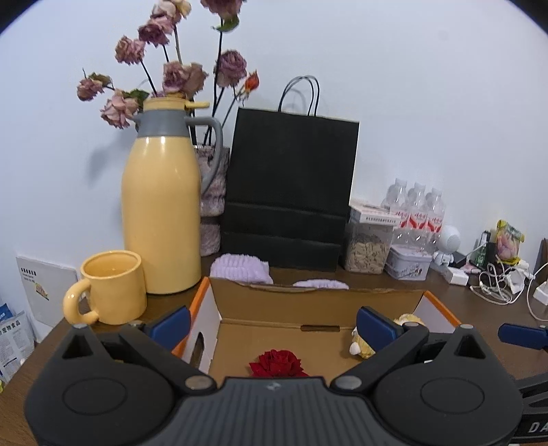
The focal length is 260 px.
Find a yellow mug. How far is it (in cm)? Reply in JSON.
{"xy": [113, 281], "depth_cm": 27.7}
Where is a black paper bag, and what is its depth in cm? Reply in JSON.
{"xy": [291, 164], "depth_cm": 49.2}
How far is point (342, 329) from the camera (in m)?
0.355
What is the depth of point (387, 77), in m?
0.509
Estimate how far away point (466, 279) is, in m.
0.532
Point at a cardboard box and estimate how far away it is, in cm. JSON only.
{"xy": [238, 321], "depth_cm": 34.5}
